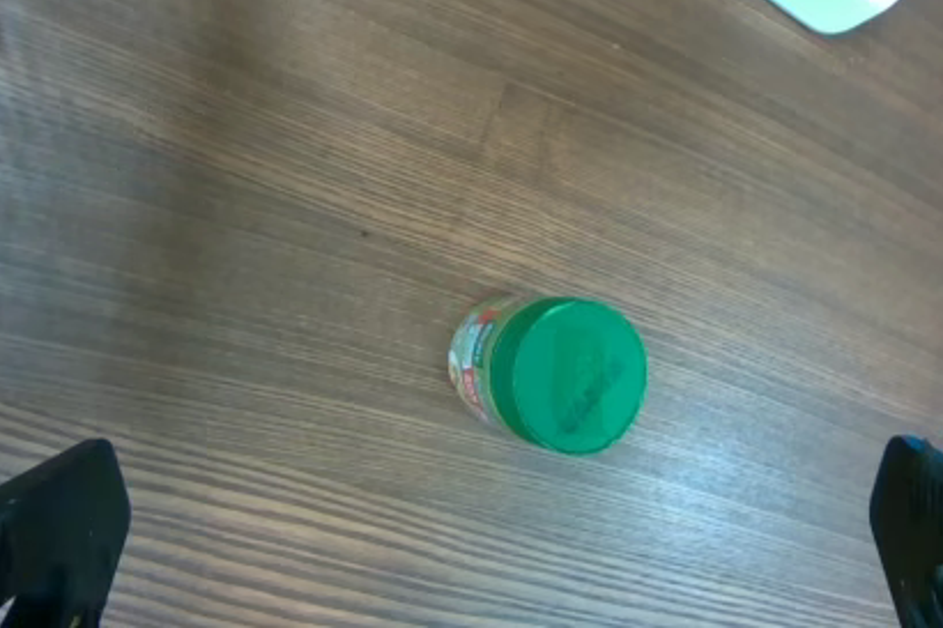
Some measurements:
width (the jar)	60 mm.
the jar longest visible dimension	94 mm.
